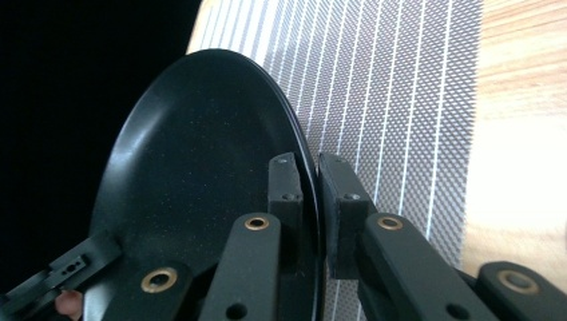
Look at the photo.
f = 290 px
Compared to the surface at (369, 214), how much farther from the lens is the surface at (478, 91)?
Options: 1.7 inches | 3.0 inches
1.7 inches
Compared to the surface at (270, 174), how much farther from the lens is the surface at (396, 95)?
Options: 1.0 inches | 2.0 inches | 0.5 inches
2.0 inches
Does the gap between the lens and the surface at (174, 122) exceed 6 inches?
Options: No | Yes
Yes
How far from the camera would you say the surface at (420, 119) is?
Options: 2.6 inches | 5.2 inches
5.2 inches
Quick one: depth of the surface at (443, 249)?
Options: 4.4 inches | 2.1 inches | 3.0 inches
4.4 inches
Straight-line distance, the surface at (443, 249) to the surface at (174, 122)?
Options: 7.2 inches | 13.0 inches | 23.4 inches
7.2 inches
